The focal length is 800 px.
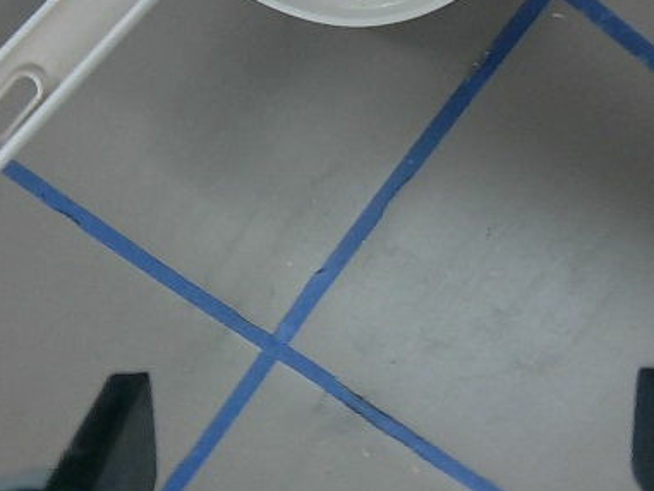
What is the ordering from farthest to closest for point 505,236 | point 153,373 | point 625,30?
point 153,373 > point 505,236 > point 625,30

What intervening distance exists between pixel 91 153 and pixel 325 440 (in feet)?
0.660

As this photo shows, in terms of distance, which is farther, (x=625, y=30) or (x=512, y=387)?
(x=512, y=387)

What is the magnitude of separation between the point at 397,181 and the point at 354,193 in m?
0.023

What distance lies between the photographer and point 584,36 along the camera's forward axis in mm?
389

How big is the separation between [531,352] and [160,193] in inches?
8.48

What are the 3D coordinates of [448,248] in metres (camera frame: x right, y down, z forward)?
(0.064, 0.001, 0.422)

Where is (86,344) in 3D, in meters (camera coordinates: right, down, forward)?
(-0.130, 0.053, 0.443)

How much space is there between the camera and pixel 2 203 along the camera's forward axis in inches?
16.55

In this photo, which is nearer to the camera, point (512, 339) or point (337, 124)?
point (337, 124)

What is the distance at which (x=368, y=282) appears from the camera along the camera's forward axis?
429 millimetres

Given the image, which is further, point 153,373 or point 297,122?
point 153,373

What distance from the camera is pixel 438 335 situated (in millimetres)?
437

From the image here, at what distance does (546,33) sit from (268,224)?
0.170 m

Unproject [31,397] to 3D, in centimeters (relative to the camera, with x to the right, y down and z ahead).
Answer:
(-16.3, 8.3, 45.3)

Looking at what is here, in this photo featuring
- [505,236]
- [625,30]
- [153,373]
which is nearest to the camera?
[625,30]

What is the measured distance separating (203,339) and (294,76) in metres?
0.150

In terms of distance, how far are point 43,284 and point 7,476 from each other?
119mm

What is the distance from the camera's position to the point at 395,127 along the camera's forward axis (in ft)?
1.327

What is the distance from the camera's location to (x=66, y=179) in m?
0.416

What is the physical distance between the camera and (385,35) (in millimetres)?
391

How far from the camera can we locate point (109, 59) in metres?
0.398

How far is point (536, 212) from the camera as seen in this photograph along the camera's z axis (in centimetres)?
41.6
